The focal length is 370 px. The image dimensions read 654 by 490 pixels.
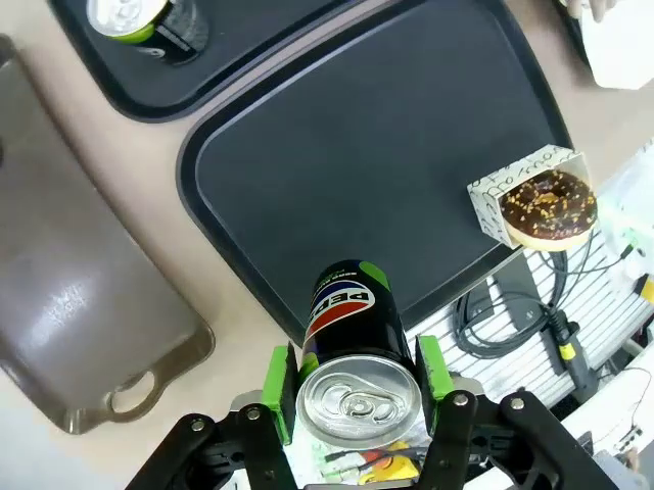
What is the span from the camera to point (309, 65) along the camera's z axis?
277 mm

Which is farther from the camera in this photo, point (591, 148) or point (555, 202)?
point (591, 148)

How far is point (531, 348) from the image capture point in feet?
2.011

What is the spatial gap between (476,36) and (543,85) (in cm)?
8.3

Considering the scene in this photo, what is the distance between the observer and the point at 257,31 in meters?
0.262

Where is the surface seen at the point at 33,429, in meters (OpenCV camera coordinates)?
(-0.431, 0.264, 0.372)

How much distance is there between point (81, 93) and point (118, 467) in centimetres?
48.0

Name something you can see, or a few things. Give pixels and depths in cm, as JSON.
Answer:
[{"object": "can", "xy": [353, 342], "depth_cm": 13.5}]

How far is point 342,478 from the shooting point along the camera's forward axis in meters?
0.569

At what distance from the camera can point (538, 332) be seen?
0.601 meters

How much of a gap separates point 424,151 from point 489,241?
116mm

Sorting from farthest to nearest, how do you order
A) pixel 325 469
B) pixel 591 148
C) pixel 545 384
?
pixel 545 384 → pixel 325 469 → pixel 591 148

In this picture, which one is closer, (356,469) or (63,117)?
(63,117)

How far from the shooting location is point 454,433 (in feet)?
0.282

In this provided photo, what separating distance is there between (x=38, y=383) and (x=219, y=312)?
277mm

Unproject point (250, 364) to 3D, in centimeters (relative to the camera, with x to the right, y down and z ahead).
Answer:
(-7.7, 11.8, 36.1)

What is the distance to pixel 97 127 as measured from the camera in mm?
271

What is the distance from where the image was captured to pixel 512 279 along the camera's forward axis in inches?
20.94
